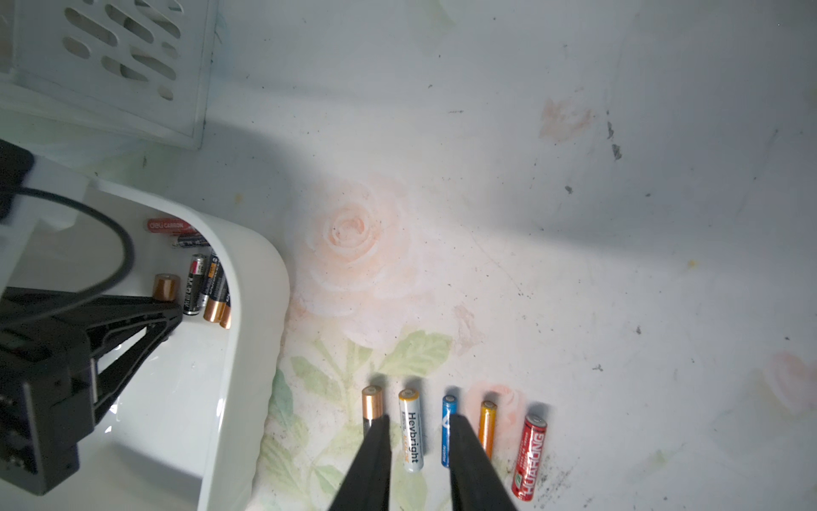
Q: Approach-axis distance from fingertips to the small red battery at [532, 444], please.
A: ~51 millimetres
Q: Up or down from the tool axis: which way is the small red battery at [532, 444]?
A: down
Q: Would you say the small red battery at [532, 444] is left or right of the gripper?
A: right
